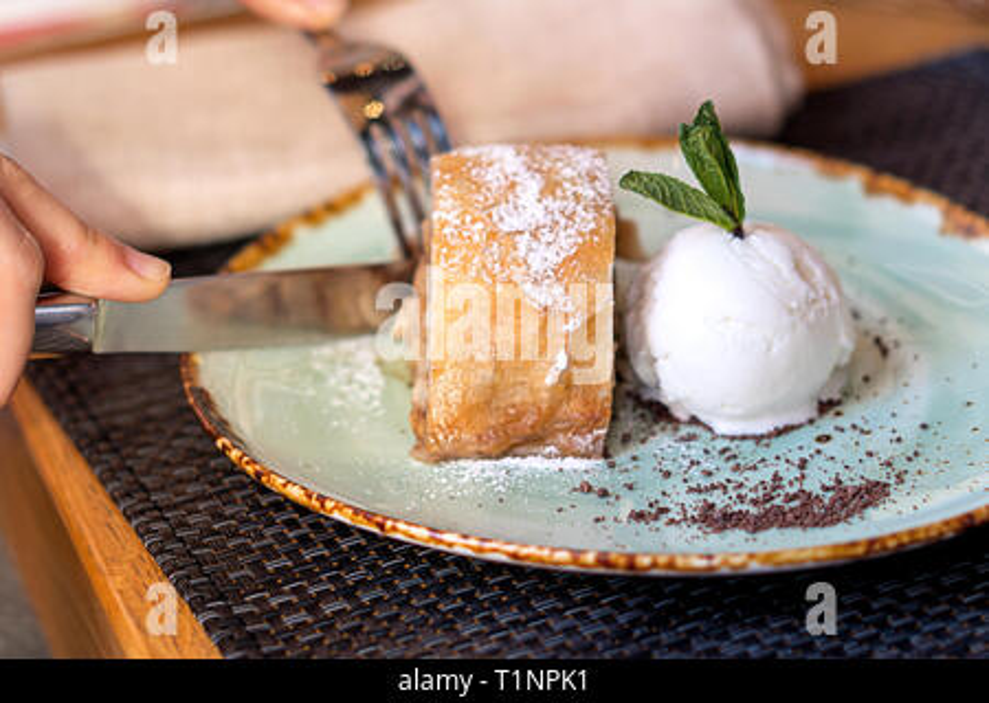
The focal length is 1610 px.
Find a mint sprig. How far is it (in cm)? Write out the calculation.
Position in the image: (706, 172)
Opposite edges: (686, 126), (713, 222)
Apparent size = √((713 - 686)² + (222 - 126)²) = 100 px
True size ≈ 2.4 cm
Distance from the camera = focal length × true size / apparent size = 1610 × 2.4 / 100 = 38.6 cm
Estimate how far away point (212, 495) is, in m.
0.397
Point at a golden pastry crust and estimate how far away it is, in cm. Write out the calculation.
Position in the image: (517, 306)
Opposite edges: (504, 455), (528, 146)
Apparent size = √((528 - 504)² + (455 - 146)²) = 310 px
True size ≈ 7.5 cm
Distance from the camera = focal length × true size / apparent size = 1610 × 7.5 / 310 = 39.0 cm
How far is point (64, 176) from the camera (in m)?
0.535
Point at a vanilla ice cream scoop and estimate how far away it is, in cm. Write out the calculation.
Position in the image: (739, 328)
Opposite edges: (629, 299), (849, 356)
Apparent size = √((849 - 629)² + (356 - 299)²) = 227 px
True size ≈ 5.7 cm
Distance from the camera = focal length × true size / apparent size = 1610 × 5.7 / 227 = 40.4 cm
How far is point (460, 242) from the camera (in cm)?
38.7
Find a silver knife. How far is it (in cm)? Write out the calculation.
Position in the image: (227, 313)
Opposite edges: (38, 330), (407, 282)
Apparent size = √((407 - 38)² + (330 - 282)²) = 372 px
True size ≈ 9.8 cm
Distance from the camera = focal length × true size / apparent size = 1610 × 9.8 / 372 = 42.4 cm
